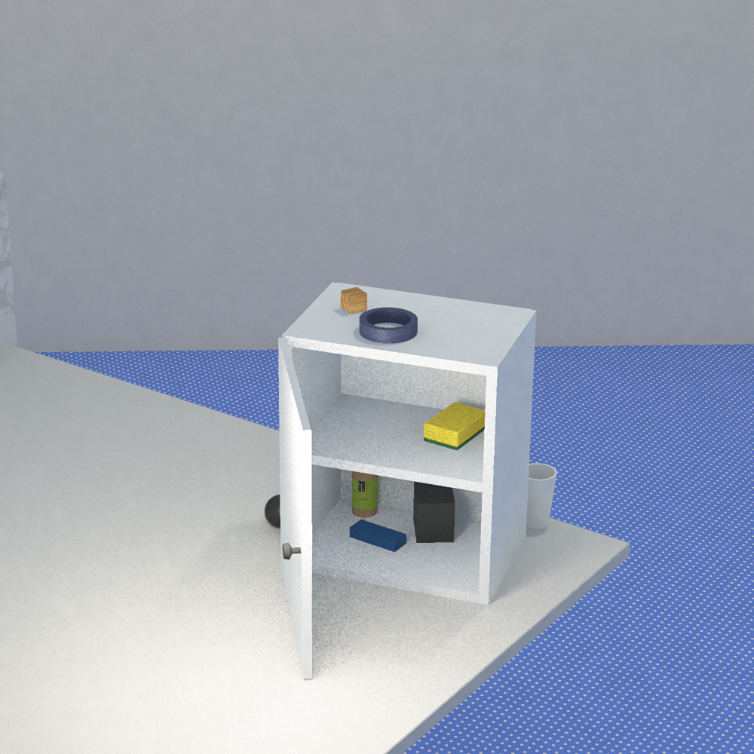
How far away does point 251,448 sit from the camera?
160.47 inches

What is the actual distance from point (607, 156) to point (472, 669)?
113.92 inches

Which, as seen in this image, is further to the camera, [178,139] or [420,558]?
[178,139]

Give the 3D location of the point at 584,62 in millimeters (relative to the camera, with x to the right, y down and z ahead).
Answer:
(593, -896, 5852)

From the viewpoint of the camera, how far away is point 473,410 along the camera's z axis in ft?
11.89

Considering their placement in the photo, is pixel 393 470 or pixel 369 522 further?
pixel 369 522

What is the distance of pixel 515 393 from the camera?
3.50 metres

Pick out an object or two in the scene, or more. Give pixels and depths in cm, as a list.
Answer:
- sponge [455,426]: 356.5 cm
- cup [540,495]: 375.4 cm

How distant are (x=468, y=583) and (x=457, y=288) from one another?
262.8cm

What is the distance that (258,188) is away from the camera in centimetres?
596.2

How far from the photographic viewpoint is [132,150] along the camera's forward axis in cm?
589.4

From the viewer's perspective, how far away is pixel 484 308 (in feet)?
11.74

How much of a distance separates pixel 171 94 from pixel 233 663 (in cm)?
279.3

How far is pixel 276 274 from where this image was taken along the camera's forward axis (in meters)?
6.08

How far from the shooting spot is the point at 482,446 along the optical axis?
357.2 centimetres

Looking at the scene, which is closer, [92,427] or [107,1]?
[92,427]

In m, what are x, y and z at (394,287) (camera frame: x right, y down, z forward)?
(0.053, -0.266, 6.115)

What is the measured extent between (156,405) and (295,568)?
974mm
